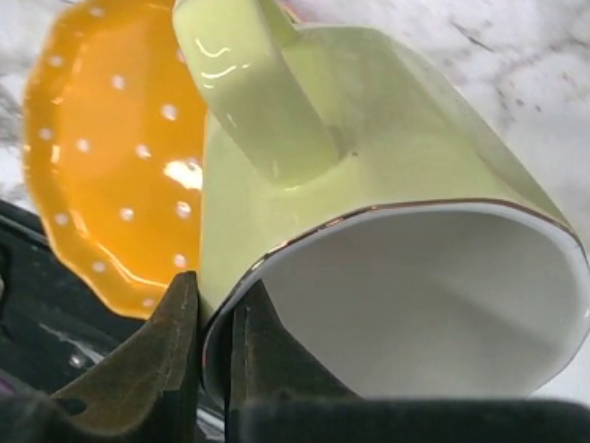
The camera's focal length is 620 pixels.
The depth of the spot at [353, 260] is 17 cm.
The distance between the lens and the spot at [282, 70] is 10 cm.
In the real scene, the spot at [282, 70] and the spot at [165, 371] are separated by 5 cm, point to point.
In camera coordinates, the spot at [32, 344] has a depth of 50 cm.
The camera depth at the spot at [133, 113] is 35 cm.
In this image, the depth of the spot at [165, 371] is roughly 9 cm.
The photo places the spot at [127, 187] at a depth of 36 cm.
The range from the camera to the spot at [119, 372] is 9 cm.
